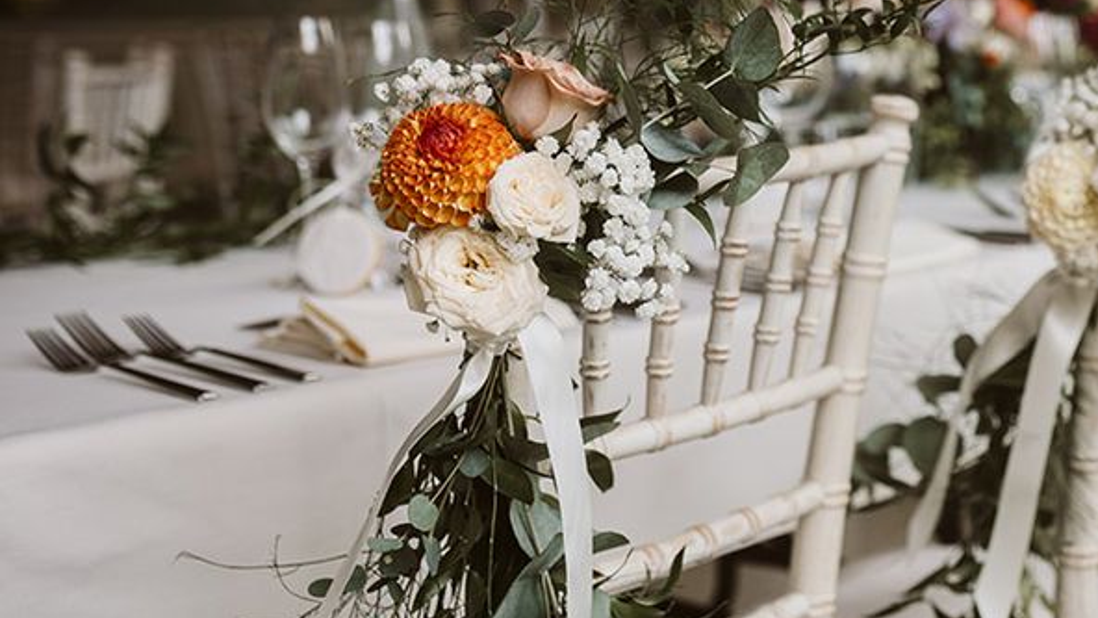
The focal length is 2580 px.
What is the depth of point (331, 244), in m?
1.85
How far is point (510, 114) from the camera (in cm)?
133.1
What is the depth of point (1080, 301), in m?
1.69
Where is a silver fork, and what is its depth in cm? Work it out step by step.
Location: (123, 353)
Edge pixels: (56, 318), (269, 386)
Apparent size = sqrt((269 - 56)**2 + (386 - 318)**2) = 224 px
Actual size ~ 14.4 cm
Distance = focal length * actual size / apparent size = 2580 * 14.4 / 224 = 165.9 cm
